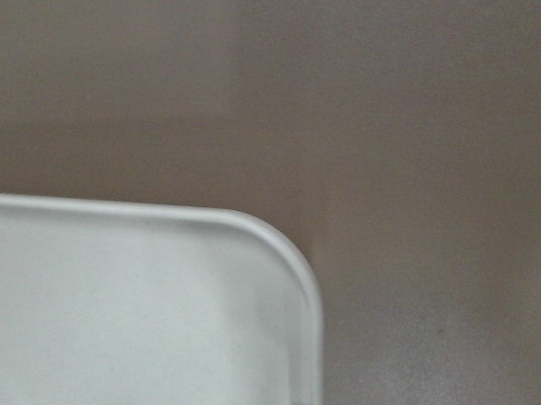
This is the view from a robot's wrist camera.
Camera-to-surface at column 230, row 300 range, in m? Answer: 0.199 metres
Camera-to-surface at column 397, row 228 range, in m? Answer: 0.190 metres
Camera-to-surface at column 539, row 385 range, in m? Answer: 0.195 metres
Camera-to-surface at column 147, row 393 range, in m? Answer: 0.209 metres
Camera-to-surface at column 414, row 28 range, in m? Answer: 0.166 metres
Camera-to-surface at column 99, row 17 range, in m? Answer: 0.196 metres
